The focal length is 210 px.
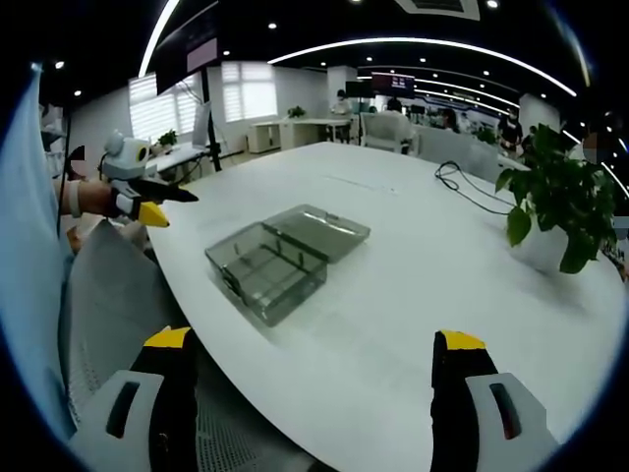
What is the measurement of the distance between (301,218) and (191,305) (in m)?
0.26

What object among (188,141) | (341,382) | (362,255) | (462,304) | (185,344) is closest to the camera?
(185,344)

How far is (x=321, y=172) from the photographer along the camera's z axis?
72.9 centimetres

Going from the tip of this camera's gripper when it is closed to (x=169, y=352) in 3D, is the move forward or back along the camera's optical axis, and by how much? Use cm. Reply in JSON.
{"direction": "back", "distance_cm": 6.1}

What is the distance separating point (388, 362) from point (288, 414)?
122 millimetres

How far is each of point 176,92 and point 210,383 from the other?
5.15 m

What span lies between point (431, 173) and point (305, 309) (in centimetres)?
80.0

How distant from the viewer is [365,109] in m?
3.17

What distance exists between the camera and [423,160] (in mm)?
940

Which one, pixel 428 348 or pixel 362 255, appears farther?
pixel 362 255

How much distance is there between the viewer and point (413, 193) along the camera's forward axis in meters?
0.57

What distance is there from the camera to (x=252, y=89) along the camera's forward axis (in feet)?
13.12

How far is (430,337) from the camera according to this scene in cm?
21.0

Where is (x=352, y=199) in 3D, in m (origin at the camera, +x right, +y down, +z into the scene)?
(0.097, -0.108, 0.532)

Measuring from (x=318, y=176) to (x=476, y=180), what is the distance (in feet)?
2.46

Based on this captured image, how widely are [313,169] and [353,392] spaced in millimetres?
737

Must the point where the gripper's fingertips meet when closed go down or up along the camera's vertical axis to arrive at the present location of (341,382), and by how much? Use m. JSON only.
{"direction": "down", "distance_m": 0.087}

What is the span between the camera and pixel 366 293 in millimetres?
281

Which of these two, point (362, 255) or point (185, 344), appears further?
point (362, 255)

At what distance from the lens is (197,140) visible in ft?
2.85

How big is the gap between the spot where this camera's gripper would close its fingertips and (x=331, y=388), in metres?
0.10

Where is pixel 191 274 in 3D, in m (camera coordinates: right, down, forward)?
(-0.218, 0.061, 0.316)

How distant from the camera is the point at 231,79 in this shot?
3526 mm

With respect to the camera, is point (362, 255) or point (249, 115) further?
point (249, 115)

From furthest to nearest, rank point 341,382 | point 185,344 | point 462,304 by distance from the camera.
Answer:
1. point 462,304
2. point 341,382
3. point 185,344

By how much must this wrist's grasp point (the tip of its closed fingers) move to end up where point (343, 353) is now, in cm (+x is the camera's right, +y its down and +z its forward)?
(2.8, 6.7, 8.4)

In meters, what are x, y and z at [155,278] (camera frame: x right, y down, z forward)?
(-0.300, 0.072, 0.302)
